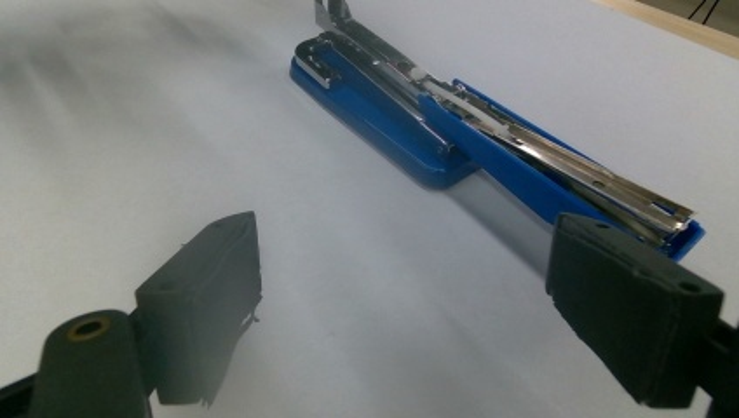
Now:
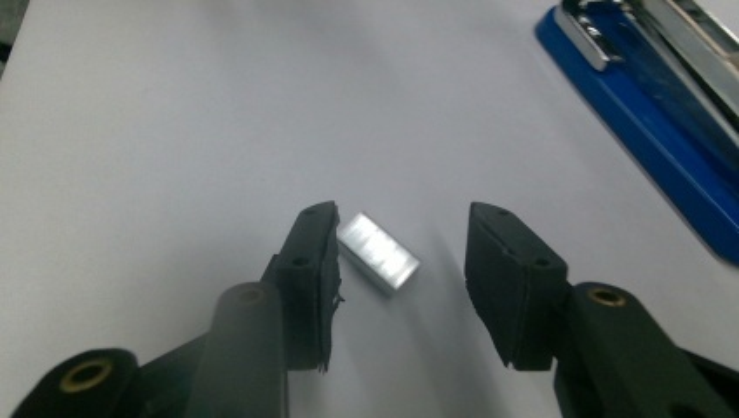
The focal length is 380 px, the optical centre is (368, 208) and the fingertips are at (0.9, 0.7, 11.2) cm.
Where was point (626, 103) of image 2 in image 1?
[350, 105]
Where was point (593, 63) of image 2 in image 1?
[324, 85]
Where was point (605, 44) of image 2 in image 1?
[326, 71]
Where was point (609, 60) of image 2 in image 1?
[330, 80]
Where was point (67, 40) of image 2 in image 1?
out of view
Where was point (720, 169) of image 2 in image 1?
[408, 129]
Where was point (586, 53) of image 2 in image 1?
[318, 80]
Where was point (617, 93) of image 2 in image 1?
[343, 99]
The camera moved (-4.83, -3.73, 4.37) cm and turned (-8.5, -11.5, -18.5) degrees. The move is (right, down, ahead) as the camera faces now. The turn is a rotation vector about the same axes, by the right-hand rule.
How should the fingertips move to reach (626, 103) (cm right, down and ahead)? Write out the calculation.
Same point in image 1: (350, 105)
Lens distortion: small
With the camera's turn undone = (350, 105) rotated by (8.5, 11.5, 18.5) degrees = (473, 52)
Parallax in x = 473 - 626 = -153 px
Pixels from centre = 473 - 368 = 105 px
Depth = (focal length · move right - pixels from centre · move ahead) / parallax = (380 · (-4.83) - 105 · 4.37) / (-153) = (-1835.4 - 458.85) / (-153) = -2294.25 / (-153) = 15.0 cm
Right of the camera = (x - centre x) · depth / focal length = (626 - 368) · 15.0 / 380 = 10.2 cm
Down from the camera = (y - centre y) · depth / focal length = (103 - 208) · 15.0 / 380 = -4.1 cm
Offset = (right, down, depth) - fingertips = (10.2, -4.1, 15.0) - (0.9, 0.7, 11.2) = (9.3, -4.8, 3.8) cm
Between the fingers? no
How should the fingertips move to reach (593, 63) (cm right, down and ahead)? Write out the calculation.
Same point in image 1: (324, 85)
Lens distortion: small
With the camera's turn undone = (324, 85) rotated by (8.5, 11.5, 18.5) degrees = (453, 23)
Parallax in x = 453 - 593 = -140 px
Pixels from centre = 453 - 368 = 85 px
Depth = (focal length · move right - pixels from centre · move ahead) / parallax = (380 · (-4.83) - 85 · 4.37) / (-140) = (-1835.4 - 371.45) / (-140) = -2206.85 / (-140) = 15.8 cm
Right of the camera = (x - centre x) · depth / focal length = (593 - 368) · 15.8 / 380 = 9.4 cm
Down from the camera = (y - centre y) · depth / focal length = (63 - 208) · 15.8 / 380 = -6.0 cm
Offset = (right, down, depth) - fingertips = (9.4, -6.0, 15.8) - (0.9, 0.7, 11.2) = (8.5, -6.7, 4.6) cm
Between the fingers? no
